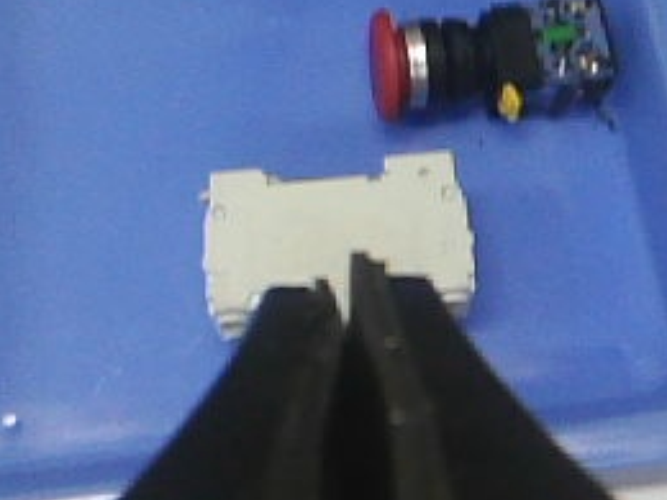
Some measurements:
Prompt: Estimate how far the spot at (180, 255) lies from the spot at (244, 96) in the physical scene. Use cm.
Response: About 5.8 cm, straight-line.

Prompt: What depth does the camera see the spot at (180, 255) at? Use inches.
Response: Close to 15.8 in.

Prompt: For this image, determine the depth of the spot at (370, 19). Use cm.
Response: About 39.7 cm from the camera.

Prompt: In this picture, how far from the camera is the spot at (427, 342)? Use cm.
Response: About 10.6 cm from the camera.

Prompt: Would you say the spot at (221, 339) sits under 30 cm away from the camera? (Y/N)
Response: N

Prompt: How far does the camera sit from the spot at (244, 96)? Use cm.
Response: 41.8 cm from the camera.

